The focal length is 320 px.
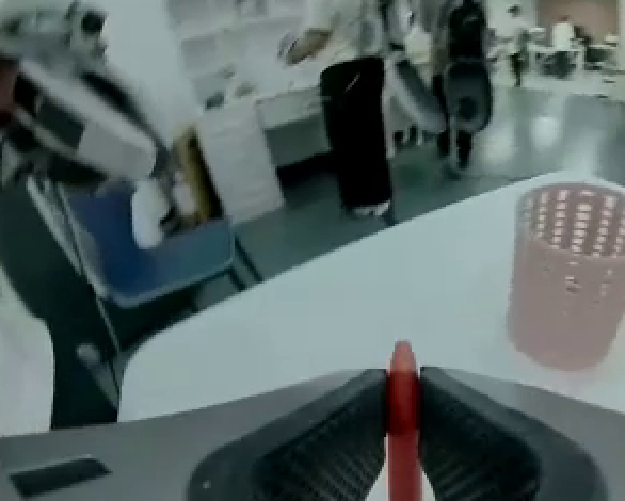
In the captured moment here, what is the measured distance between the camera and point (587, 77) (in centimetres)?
293.5

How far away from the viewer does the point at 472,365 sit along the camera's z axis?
20.9 cm

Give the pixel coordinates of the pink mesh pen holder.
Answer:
(583, 273)

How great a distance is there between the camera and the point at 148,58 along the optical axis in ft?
6.294

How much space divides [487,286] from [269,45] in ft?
8.296

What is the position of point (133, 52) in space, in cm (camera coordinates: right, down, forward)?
(-123.7, -121.8, 185.9)

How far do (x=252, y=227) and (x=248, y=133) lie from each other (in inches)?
24.12

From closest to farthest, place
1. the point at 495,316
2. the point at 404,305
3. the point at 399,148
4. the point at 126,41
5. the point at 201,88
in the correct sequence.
the point at 495,316, the point at 404,305, the point at 126,41, the point at 201,88, the point at 399,148

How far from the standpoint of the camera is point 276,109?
75.44 inches

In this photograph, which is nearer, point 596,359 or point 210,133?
point 596,359

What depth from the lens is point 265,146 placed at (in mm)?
2084

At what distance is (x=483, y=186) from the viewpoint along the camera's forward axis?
188.0 cm

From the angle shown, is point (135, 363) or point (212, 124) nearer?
point (135, 363)

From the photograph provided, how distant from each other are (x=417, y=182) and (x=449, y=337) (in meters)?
2.122

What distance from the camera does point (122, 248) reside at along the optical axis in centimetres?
119.2

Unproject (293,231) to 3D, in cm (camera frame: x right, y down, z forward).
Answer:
(-12.2, -11.8, 206.0)

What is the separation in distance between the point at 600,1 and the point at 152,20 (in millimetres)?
5075

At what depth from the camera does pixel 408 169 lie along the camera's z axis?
2.388 meters
